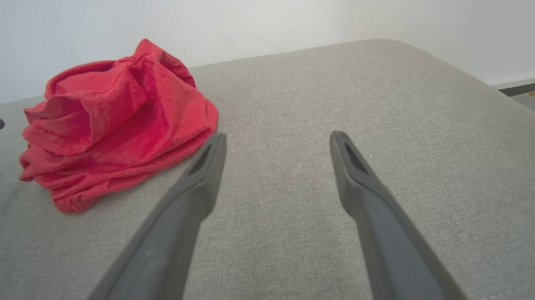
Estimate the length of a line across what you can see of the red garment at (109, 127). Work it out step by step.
True size: about 12.8 cm
Edges: (77, 66), (138, 182)
Size in the image = sqrt((138 - 77)^2 + (182 - 66)^2) = 131 px
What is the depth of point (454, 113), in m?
0.28
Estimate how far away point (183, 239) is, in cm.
7.0
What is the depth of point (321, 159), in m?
0.25
